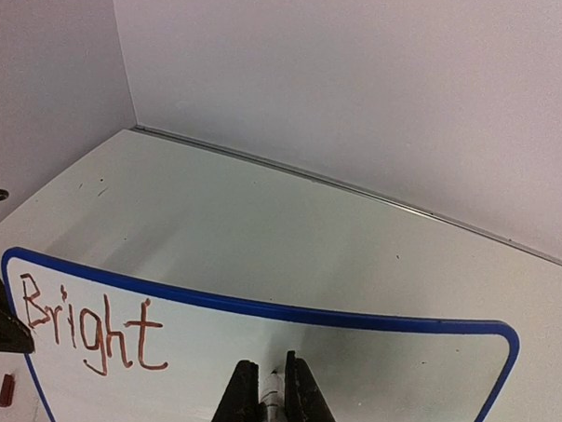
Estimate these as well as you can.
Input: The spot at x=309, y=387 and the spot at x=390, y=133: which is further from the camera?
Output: spot at x=390, y=133
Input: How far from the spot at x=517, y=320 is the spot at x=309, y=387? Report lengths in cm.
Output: 40.7
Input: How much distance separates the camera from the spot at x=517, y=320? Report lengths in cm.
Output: 32.6
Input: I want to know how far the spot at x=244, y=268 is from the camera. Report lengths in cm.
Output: 39.6
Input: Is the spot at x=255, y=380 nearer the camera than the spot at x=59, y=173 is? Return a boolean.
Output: true
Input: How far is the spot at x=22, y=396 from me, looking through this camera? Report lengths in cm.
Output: 23.8
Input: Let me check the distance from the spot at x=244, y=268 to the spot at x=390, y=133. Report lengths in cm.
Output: 29.0
